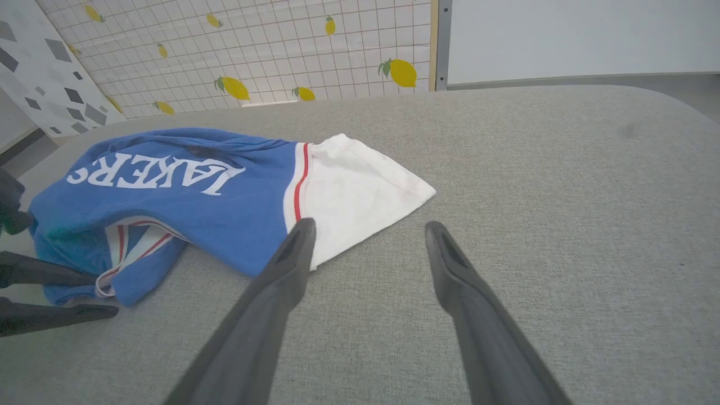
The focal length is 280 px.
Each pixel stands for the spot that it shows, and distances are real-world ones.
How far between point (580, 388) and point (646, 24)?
111.9cm

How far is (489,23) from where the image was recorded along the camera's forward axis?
81.3 centimetres

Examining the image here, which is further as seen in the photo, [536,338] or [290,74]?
[290,74]

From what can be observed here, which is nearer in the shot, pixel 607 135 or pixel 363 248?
pixel 363 248

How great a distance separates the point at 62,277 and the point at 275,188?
18.6 cm

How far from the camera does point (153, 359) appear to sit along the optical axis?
0.200 metres

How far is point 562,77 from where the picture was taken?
0.893 meters

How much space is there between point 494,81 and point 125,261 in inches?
41.96

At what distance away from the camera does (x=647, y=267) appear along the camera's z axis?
0.189m

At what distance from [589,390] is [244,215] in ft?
0.888

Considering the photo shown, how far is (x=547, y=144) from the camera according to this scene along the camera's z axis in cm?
28.4

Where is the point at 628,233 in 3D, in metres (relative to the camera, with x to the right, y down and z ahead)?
(0.209, 0.025, 0.207)

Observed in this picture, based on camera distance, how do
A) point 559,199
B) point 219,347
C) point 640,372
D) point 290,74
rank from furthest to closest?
point 290,74
point 559,199
point 640,372
point 219,347

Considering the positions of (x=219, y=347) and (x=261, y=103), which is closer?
(x=219, y=347)

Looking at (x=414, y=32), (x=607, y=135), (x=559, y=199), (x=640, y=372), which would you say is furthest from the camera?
(x=414, y=32)

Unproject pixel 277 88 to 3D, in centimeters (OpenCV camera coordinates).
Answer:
(-26.5, -36.6, 89.6)

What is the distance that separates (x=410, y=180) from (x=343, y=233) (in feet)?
0.281

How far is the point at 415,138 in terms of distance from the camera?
12.48 inches

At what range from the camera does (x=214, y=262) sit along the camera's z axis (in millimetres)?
241

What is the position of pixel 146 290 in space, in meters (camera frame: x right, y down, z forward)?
(-0.180, 0.076, 0.231)

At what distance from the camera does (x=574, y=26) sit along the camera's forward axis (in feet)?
2.581

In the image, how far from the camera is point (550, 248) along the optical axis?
207 millimetres

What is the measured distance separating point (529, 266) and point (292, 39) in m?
0.835
